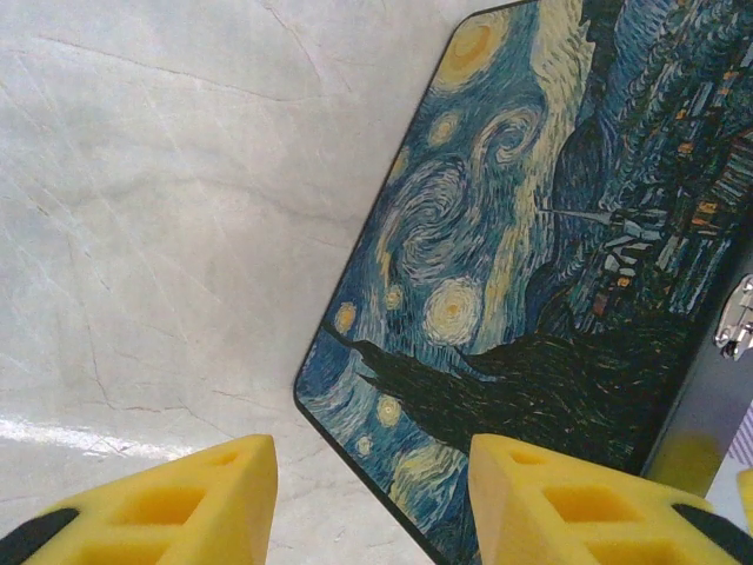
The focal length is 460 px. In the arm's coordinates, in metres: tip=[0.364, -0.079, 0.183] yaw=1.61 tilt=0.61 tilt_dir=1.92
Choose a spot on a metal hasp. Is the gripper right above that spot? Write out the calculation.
Metal hasp: at (733, 338)
Going straight down, the gripper lands at: (183, 280)
Gap right in the image ≈ 0.114 m
Gap up in the image ≈ 0.006 m (as if seen from straight overhead; perspective puts the point's pixel below the landing spot)
Image right, in the arm's axes = (cos(yaw), sin(yaw)) = (cos(1.61), sin(1.61)) = (-0.039, 0.999)
Image up, in the arm's axes = (-sin(yaw), cos(yaw)) = (-0.999, -0.039)
Move = gap right × image right + gap up × image up = 0.114 × (-0.039, 0.999) + 0.006 × (-0.999, -0.039) = (-0.010, 0.114) m
New position = tip + move = (0.364, -0.079) + (-0.010, 0.114) = (0.354, 0.035) m
Distance to move = √((-0.010)² + 0.114²) = 0.114 m
Lined up (within 0.02 m)? 0.114 ≥ 0.02, so no
